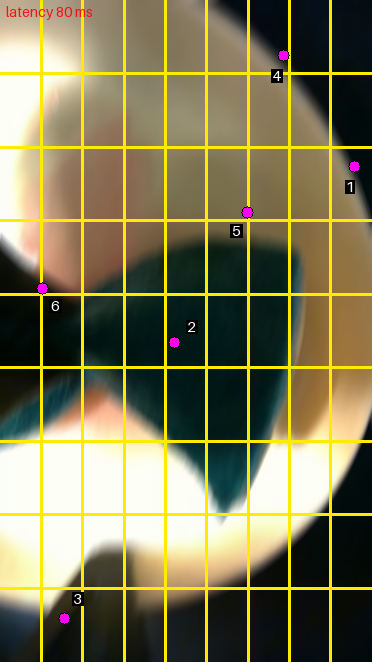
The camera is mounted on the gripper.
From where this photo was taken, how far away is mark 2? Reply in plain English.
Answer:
About 3.2in.
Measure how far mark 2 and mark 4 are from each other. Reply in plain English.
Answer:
roughly 3.2in
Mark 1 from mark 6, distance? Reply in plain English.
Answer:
I'd say 3.4in.
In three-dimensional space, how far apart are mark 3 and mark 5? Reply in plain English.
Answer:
~5.5in
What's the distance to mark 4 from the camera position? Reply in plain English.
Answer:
Maybe 3.4in.
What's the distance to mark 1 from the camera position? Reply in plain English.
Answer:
About 3.6in from the camera.
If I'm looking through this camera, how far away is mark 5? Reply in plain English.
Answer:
Approximately 3.7in.
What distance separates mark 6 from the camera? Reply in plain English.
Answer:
It's roughly 2.7in from the lens.
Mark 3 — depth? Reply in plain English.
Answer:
Maybe 4.2in.
